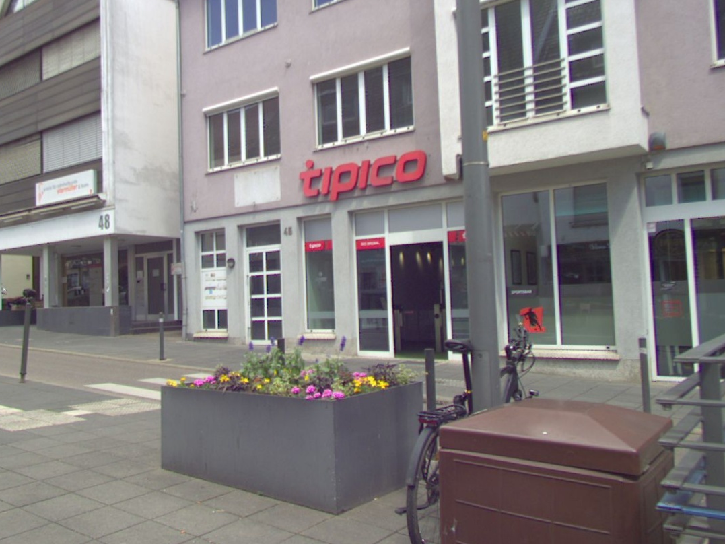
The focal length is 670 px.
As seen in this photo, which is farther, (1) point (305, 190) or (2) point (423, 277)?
(2) point (423, 277)

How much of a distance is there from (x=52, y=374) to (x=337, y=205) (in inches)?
260

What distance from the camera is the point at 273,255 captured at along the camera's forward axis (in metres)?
17.7

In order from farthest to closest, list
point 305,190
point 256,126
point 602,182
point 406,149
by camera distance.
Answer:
point 256,126
point 305,190
point 406,149
point 602,182

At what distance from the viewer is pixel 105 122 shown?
722 inches

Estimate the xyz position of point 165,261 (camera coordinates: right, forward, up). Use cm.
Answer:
(-632, 2096, 31)

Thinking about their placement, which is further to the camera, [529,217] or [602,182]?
[529,217]

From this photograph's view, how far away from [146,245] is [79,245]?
218 centimetres

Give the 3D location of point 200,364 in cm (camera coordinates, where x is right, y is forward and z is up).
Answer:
(-307, 1253, -173)

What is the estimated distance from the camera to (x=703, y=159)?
11.0 m

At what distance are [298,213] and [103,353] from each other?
17.4ft

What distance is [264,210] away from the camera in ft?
50.1

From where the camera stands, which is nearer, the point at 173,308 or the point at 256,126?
the point at 256,126

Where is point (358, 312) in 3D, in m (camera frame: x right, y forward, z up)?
(-0.13, 14.16, -0.82)

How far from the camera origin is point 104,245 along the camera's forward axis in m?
20.8

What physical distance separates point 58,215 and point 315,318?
10.1 meters

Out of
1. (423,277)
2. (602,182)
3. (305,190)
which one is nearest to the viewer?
(602,182)

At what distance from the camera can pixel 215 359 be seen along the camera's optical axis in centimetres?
1338

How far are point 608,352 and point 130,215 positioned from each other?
12.9 meters

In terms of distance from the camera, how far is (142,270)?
71.3 ft

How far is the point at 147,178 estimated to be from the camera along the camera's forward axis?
63.0 ft

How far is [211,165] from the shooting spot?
16378 millimetres

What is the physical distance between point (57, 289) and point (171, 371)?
46.8 feet
